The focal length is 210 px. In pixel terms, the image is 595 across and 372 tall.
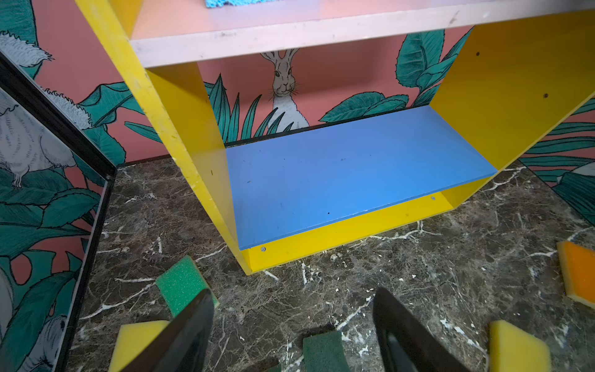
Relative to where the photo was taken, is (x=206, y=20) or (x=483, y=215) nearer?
(x=206, y=20)

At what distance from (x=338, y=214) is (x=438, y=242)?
289mm

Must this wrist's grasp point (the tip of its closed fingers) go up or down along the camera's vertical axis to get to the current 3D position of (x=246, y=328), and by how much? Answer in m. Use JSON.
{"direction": "down", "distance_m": 0.201}

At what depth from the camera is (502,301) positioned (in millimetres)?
399

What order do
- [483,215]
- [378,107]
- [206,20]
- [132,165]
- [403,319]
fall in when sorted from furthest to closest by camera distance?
[378,107], [132,165], [483,215], [206,20], [403,319]

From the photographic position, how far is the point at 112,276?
427mm

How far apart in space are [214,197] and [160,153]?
0.528 m

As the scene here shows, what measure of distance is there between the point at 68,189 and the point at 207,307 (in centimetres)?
63.2

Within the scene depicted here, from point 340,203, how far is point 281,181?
4.38 inches

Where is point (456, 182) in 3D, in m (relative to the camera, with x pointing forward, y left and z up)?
(0.380, -0.301, -0.004)

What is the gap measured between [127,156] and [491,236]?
961 mm

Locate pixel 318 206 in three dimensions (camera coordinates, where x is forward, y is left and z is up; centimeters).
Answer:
(35.2, -4.5, -4.3)

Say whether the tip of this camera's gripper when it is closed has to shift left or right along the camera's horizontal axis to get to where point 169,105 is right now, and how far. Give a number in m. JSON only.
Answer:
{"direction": "left", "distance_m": 0.079}

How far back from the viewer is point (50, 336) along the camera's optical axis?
0.390m

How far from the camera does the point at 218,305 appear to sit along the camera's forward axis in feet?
1.306

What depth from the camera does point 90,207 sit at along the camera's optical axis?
0.543m

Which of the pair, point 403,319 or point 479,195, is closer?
point 403,319

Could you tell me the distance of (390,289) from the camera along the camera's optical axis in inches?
16.23

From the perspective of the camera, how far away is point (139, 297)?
1.330 feet

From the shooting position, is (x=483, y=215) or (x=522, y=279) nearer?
(x=522, y=279)

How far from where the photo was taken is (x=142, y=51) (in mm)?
103

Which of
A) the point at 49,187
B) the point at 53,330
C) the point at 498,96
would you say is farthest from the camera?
the point at 49,187

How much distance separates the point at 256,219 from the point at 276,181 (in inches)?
3.05

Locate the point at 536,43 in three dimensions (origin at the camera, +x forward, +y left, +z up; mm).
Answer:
(307, -362, 186)

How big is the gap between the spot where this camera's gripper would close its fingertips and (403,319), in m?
0.046

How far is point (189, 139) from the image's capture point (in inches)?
6.64

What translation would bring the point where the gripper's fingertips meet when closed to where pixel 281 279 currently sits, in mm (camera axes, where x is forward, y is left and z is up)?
(330, 20, -138)
